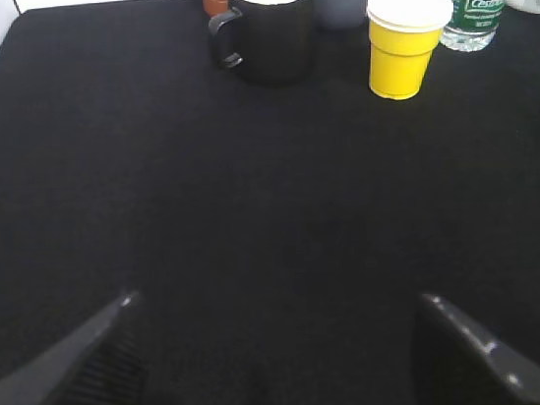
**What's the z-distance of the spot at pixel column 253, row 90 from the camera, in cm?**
About 47.9 cm.

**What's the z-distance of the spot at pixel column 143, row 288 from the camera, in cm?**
About 33.1 cm.

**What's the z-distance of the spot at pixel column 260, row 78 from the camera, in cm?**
About 48.1 cm.

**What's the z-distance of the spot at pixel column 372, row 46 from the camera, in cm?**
About 44.0 cm.

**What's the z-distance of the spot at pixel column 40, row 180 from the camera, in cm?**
About 40.5 cm.

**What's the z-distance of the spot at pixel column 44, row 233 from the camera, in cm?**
About 36.7 cm.

